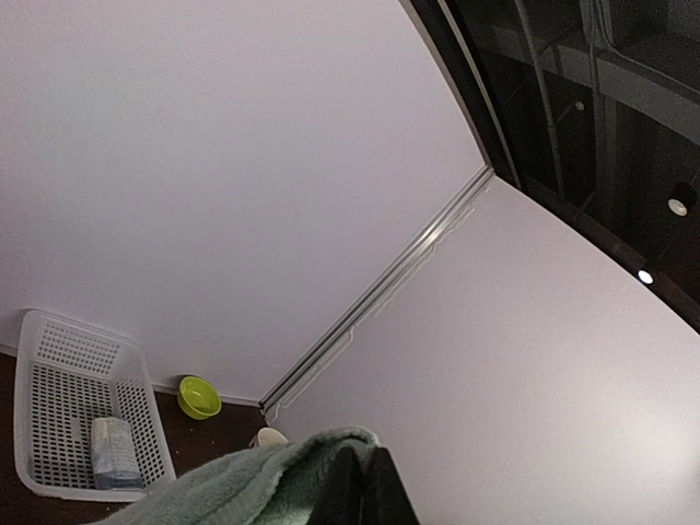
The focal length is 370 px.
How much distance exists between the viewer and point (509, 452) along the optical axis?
0.686m

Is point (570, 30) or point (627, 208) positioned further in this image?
point (627, 208)

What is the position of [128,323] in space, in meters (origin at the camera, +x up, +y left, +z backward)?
(-0.100, 0.466, -0.638)

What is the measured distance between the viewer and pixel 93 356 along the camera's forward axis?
0.597 metres

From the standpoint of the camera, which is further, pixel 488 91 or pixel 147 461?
pixel 488 91

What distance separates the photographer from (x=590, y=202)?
3328mm

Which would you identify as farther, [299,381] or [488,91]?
[488,91]

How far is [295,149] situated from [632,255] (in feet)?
12.948

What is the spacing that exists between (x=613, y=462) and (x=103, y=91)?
1103mm

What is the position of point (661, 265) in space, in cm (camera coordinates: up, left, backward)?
(8.3, -311.0, -291.9)

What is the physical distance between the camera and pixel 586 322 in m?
0.697

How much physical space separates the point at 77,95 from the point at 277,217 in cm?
43.0

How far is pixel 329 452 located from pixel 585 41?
2.758 meters

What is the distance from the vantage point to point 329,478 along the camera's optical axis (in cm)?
7.5

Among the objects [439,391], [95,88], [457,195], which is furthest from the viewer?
[457,195]

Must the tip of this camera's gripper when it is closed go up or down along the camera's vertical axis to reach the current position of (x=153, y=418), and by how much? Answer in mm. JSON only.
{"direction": "down", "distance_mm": 206}

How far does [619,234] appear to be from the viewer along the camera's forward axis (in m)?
3.255

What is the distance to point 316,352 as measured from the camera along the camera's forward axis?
102.0 cm

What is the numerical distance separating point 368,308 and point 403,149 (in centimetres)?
43.8

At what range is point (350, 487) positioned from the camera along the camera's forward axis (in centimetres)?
7.3

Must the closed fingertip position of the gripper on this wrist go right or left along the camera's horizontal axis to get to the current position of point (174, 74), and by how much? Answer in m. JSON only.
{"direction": "left", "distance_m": 0.270}

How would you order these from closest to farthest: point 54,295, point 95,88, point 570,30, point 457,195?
point 95,88 < point 54,295 < point 457,195 < point 570,30

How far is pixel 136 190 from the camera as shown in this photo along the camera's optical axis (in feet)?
1.665

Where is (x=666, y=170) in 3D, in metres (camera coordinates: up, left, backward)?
(0.844, -2.511, -2.204)

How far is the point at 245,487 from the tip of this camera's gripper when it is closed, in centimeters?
3.7

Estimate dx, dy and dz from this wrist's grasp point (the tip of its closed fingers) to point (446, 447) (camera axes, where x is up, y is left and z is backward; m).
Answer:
(-0.345, -0.198, -0.667)

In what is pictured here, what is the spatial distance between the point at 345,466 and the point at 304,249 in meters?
0.726
